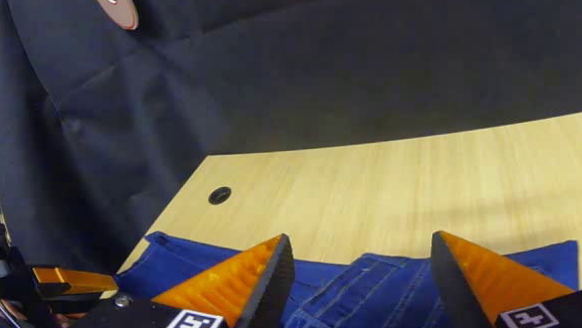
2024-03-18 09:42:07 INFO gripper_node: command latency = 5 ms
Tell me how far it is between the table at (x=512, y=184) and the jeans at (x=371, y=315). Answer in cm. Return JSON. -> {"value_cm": 25.7}
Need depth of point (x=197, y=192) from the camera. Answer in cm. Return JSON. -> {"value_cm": 67.4}
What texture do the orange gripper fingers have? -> They have a ribbed texture with parallel ridges.
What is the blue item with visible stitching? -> A denim garment, likely jeans.
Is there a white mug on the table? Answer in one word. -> No
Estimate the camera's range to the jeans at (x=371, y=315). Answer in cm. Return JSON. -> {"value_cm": 29.2}
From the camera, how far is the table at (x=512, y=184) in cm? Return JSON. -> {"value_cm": 35.0}
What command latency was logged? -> 5 ms
